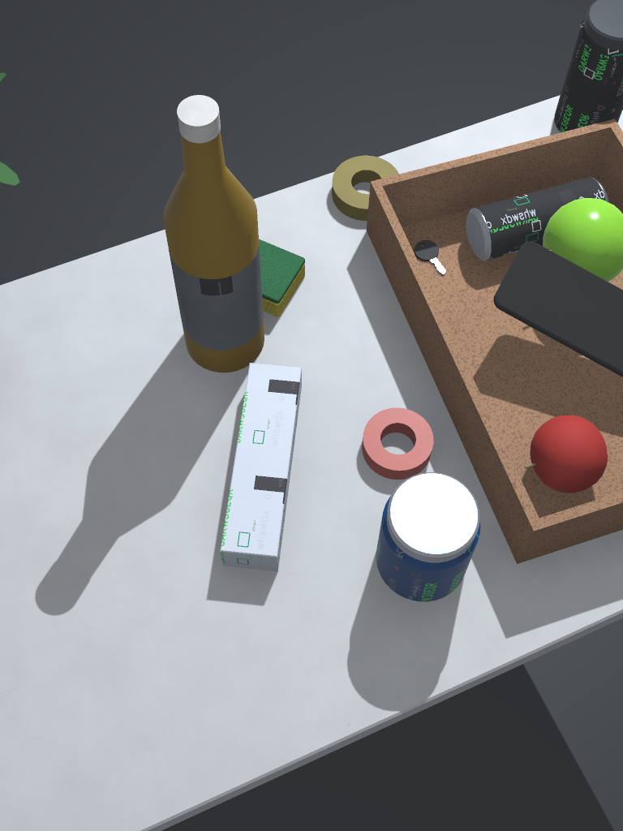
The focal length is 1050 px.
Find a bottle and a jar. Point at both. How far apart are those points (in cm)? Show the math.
Bottle: pixel (214, 247), depth ≈ 83.0 cm
Jar: pixel (427, 536), depth ≈ 80.8 cm
Gap in the image plane ≈ 28.0 cm
Depth gap = 83.0 − 80.8 = 2.2 cm
Distance = √(gap in the image plane² + depth gap²) = √(28.0² + 2.2²) = 28.1 cm
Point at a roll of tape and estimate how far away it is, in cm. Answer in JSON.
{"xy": [354, 176], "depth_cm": 109.3}
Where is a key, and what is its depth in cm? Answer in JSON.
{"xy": [429, 254], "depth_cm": 105.7}
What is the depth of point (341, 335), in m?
1.017
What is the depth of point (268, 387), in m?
0.947
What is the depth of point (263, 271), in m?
1.016
